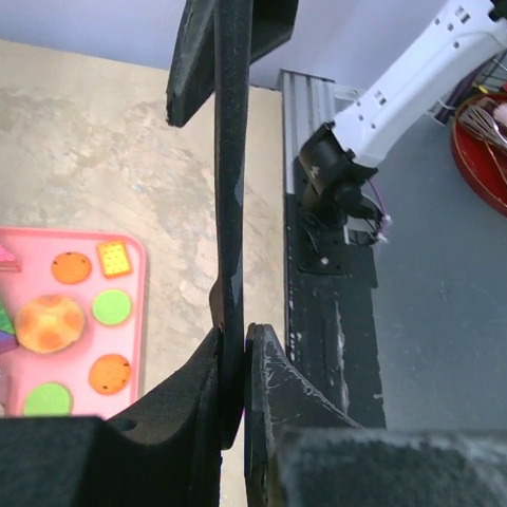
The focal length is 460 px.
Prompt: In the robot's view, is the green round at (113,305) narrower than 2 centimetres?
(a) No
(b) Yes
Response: a

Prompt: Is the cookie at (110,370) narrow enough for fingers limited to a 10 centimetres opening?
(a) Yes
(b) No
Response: a

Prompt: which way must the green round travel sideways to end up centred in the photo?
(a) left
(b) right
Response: b

